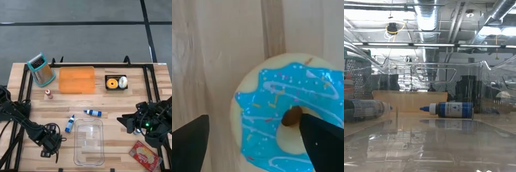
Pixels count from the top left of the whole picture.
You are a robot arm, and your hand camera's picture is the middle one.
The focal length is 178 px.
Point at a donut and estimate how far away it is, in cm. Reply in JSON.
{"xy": [264, 108], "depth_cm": 10.3}
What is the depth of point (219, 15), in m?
0.117
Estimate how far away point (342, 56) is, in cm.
13.0
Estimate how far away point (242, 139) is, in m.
0.108
